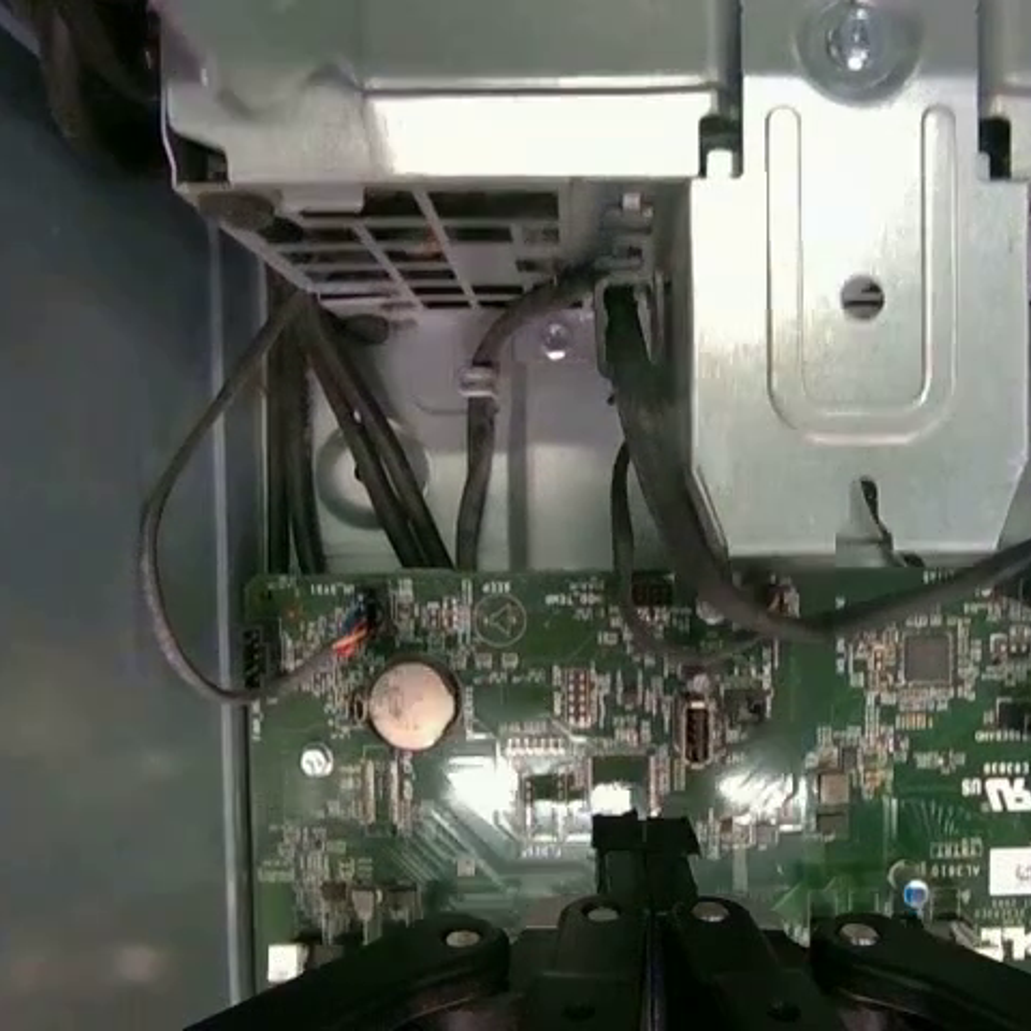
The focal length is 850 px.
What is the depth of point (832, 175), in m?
0.120
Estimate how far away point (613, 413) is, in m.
0.217
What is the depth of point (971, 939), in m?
0.206
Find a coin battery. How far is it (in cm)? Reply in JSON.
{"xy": [413, 703], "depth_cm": 19.8}
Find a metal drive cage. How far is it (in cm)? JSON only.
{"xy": [851, 278], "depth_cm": 12.0}
